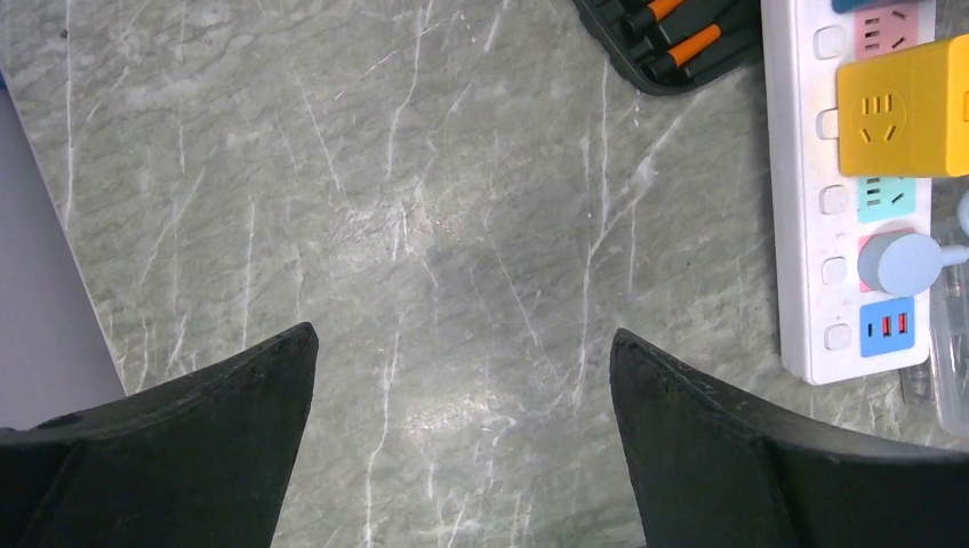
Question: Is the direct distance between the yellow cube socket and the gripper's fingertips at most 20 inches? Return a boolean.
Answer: True

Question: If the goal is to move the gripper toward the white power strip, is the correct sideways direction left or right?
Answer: right

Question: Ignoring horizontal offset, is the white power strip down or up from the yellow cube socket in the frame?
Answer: down

